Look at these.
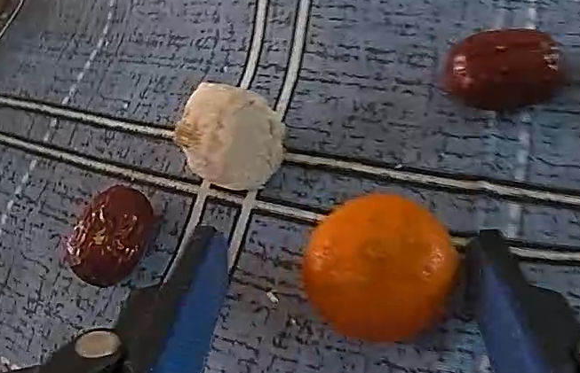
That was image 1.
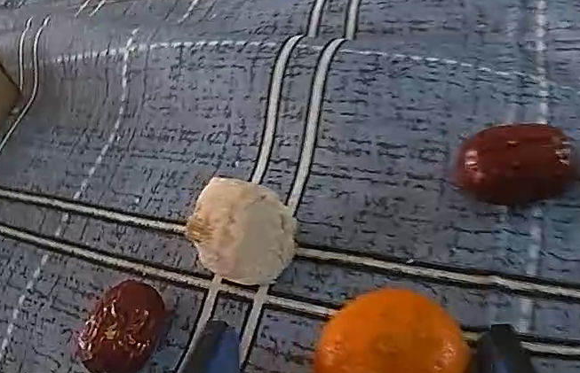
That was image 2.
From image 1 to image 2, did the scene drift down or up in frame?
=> Down.
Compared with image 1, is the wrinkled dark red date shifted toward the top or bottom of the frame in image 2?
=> Bottom.
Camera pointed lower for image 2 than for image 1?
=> No.
